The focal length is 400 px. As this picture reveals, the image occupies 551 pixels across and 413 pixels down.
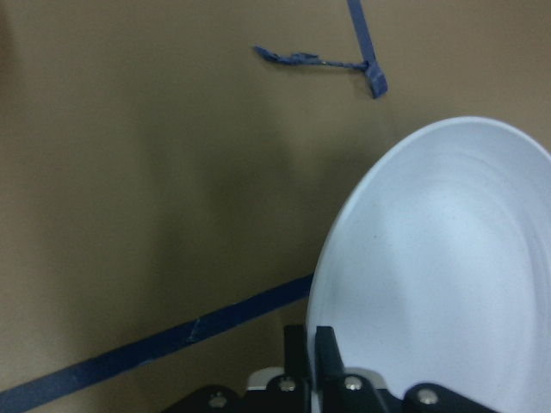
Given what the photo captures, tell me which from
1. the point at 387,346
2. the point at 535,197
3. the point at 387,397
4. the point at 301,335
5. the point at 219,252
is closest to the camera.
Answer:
the point at 387,397

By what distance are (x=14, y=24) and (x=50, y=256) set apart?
96 mm

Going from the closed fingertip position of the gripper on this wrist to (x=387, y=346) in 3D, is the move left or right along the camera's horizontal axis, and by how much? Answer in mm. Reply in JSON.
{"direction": "right", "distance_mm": 45}

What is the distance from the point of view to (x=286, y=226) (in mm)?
200

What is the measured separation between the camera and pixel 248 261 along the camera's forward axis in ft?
0.624

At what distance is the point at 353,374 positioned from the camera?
11.7cm

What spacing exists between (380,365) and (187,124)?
154 mm

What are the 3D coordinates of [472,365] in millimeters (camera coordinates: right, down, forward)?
(112, 90, 229)

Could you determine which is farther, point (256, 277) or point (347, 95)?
point (347, 95)

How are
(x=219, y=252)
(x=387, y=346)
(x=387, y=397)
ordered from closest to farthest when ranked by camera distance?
(x=387, y=397), (x=219, y=252), (x=387, y=346)

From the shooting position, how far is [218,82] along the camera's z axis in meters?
0.195

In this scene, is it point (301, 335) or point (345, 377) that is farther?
point (301, 335)

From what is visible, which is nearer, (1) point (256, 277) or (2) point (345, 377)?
(2) point (345, 377)

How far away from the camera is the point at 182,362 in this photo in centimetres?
17.3

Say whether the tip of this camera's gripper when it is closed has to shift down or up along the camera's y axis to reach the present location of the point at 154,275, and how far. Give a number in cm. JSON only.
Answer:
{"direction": "up", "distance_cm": 2.8}

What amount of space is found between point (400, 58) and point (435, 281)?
0.136m

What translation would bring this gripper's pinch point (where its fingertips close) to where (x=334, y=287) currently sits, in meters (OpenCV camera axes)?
(0.015, -0.019, 0.034)

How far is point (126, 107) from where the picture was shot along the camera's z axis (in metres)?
0.176

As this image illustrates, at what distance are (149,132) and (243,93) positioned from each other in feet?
0.167

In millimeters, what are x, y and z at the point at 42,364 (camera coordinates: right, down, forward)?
(-90, 60, 152)

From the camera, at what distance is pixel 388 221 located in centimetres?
21.5

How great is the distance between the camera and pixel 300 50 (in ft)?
0.711

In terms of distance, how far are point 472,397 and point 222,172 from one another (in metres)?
0.189

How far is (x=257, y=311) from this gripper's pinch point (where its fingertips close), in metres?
0.037

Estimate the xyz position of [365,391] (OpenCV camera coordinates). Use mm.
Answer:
(24, 50, 109)

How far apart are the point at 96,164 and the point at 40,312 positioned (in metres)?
0.063

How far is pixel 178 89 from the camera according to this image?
18.7 cm
